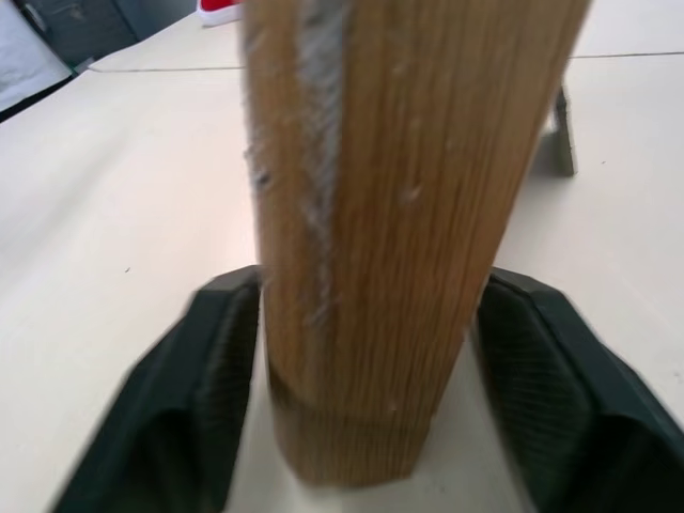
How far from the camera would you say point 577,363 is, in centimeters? 6.1 centimeters or so.
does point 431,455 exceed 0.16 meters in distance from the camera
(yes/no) no
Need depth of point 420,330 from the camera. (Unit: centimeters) Roughly 6.4 centimeters.
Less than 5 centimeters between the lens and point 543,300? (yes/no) no
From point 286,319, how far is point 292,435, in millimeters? Just about 28 millimeters.
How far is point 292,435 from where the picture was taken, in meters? It's about 0.079 meters away.
